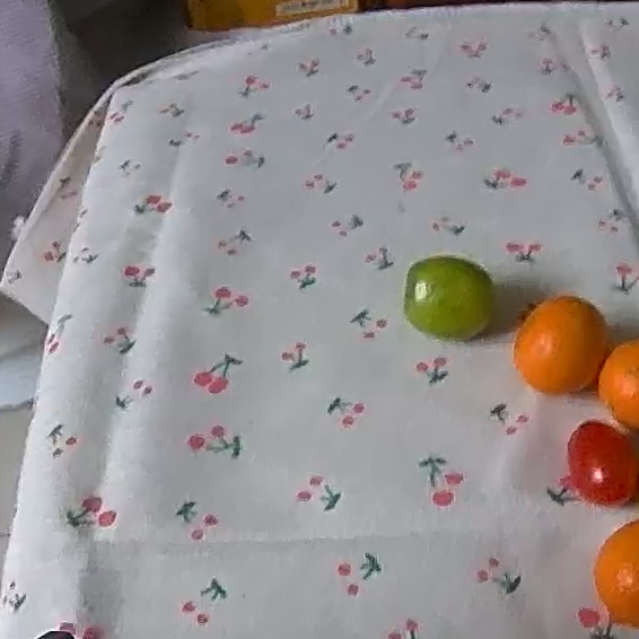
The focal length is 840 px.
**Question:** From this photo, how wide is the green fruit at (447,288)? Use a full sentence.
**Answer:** The width across the green fruit at (447,288) works out to 3.0 centimeters.

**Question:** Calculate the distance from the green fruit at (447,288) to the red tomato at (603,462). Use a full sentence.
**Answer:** Measured point to point, the green fruit at (447,288) and the red tomato at (603,462) are 7.9 centimeters apart.

